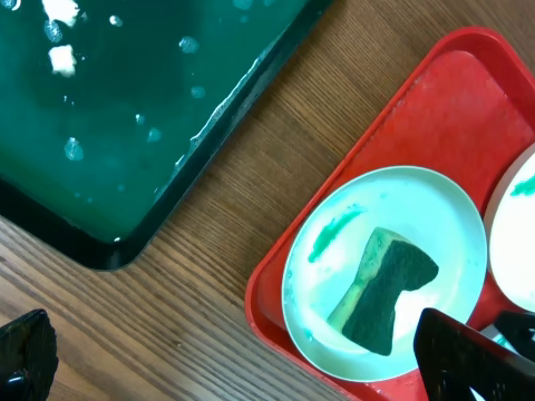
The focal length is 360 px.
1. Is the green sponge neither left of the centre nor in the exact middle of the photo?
Yes.
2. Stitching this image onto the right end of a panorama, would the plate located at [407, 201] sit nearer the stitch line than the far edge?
No.
